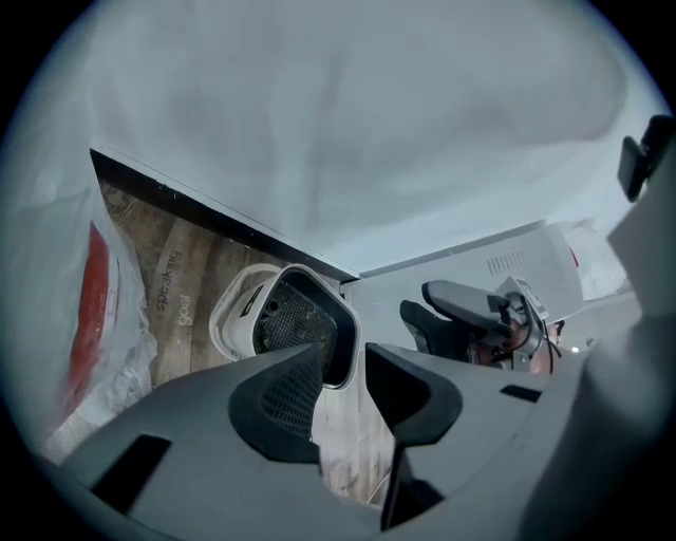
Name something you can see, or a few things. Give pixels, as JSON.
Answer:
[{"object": "container", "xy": [284, 316]}]

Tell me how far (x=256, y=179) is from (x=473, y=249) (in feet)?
1.876

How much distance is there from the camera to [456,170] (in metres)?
0.202

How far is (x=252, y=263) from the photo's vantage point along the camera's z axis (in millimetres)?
385

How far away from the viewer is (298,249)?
0.421 m

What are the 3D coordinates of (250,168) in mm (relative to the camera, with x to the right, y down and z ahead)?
(-134, -153, 198)

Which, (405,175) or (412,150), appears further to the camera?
(405,175)

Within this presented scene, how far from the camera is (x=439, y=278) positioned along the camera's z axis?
0.446 m

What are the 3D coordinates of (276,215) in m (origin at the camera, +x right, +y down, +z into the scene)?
(-0.130, -0.114, 0.305)

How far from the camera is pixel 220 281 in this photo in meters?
0.314

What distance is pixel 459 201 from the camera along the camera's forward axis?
0.876ft

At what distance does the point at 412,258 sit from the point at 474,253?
0.197 m

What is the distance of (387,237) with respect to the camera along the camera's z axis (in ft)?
1.300

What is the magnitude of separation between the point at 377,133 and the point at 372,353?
0.776 ft

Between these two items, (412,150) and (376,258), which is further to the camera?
(376,258)

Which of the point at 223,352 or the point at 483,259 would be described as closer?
the point at 223,352

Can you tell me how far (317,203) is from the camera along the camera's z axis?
0.283m

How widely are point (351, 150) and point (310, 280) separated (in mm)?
221
